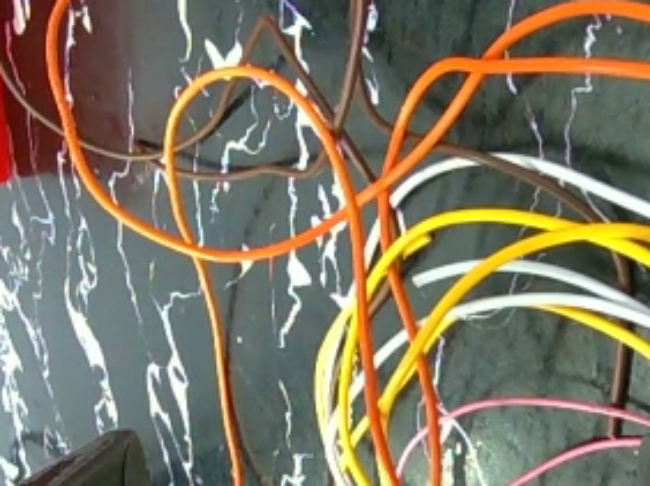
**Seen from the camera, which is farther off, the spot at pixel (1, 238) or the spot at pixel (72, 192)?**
the spot at pixel (1, 238)

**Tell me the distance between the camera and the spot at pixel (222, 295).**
243 millimeters

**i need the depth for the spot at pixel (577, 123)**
141 millimeters

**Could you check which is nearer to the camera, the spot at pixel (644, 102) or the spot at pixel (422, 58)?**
the spot at pixel (644, 102)

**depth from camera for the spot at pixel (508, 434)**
171 millimeters

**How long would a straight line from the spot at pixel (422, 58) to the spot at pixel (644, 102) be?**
45 millimeters

